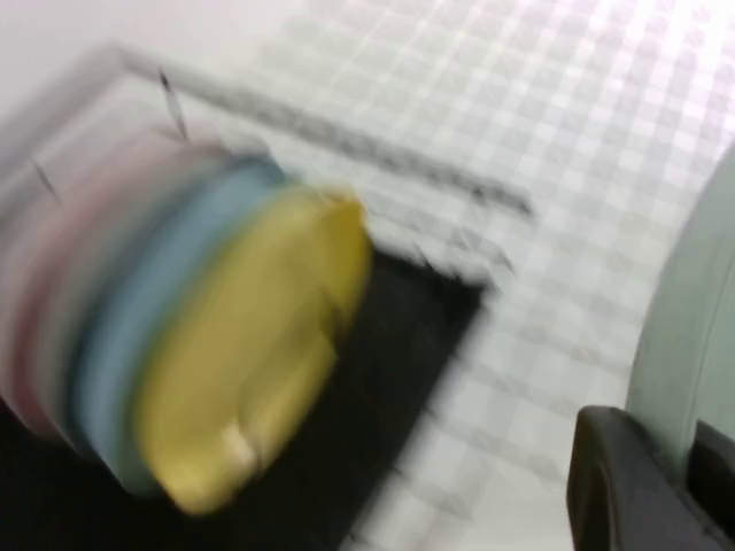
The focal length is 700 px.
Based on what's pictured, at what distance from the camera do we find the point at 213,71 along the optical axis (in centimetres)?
59.9

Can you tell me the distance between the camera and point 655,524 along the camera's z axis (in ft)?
0.262

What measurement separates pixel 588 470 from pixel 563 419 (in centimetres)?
37.5

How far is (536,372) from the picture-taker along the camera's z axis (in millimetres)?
483

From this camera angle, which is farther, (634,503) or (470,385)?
(470,385)

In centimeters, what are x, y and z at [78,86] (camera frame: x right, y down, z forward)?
(-23.5, -15.8, 56.8)

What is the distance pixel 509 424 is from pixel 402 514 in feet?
0.314

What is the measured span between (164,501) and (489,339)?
0.238 m

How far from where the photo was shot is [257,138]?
22.35 inches

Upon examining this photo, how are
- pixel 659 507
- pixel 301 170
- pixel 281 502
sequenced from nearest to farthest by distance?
pixel 659 507 < pixel 281 502 < pixel 301 170

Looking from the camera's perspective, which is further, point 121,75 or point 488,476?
point 121,75

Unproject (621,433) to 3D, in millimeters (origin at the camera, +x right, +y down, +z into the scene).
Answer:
(37, 22, 102)

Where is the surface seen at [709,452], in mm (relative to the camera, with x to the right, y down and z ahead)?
(46, 23, 96)

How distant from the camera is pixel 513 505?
42.5 centimetres

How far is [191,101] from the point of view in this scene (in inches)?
22.79

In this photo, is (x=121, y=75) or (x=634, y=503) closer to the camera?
(x=634, y=503)

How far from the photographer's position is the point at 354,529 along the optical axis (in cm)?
40.0

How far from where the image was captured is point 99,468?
39.5cm

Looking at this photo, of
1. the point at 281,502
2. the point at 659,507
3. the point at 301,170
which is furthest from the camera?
the point at 301,170

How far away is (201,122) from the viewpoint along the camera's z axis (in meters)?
0.568

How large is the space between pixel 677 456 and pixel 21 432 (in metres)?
0.391
